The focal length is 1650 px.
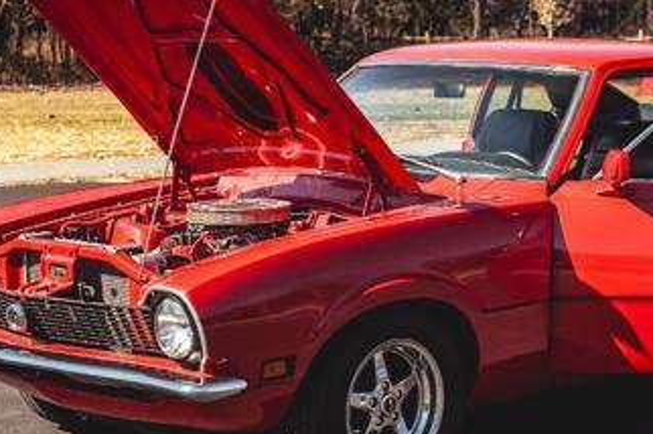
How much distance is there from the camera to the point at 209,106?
22.0ft

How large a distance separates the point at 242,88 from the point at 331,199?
55 centimetres

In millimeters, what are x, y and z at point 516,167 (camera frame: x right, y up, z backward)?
(751, 197, -6525)

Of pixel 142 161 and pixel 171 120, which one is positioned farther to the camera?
pixel 142 161

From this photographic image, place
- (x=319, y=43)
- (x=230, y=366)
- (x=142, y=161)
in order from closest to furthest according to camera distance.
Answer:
(x=230, y=366) → (x=142, y=161) → (x=319, y=43)

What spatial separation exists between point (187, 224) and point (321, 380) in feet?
3.45

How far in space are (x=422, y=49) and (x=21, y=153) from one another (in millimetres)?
14565

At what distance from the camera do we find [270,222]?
6.09m

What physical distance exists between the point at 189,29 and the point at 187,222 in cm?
73

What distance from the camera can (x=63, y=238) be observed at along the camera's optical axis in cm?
651

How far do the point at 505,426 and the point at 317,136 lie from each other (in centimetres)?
153

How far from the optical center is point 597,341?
615 cm

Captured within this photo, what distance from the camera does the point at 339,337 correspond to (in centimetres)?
560

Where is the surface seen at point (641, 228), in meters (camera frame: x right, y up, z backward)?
(1.18, -0.04, -6.16)

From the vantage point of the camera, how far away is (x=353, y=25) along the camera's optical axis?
172 feet

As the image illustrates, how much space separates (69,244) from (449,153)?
169 cm

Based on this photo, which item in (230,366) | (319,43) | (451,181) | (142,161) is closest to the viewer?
(230,366)

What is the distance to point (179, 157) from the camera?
6.89 m

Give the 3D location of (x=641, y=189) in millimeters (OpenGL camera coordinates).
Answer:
(1195, 104, -6216)

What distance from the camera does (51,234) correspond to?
6.55 metres

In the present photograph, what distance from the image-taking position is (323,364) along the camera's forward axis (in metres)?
5.58

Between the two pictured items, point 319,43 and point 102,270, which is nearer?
point 102,270

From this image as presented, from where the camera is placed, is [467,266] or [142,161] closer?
[467,266]
